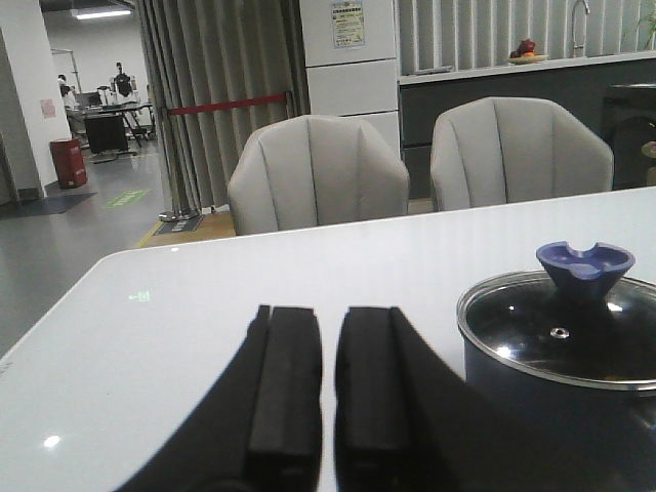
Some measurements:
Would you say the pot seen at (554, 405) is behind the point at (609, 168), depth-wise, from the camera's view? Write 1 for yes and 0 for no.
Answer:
0
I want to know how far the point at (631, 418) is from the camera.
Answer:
28.5 cm
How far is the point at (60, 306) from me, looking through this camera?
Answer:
65.7 cm
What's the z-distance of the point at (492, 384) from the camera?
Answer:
34.0 cm
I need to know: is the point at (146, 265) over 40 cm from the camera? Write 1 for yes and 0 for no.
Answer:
1
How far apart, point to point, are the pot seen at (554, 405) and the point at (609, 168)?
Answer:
112.7 cm
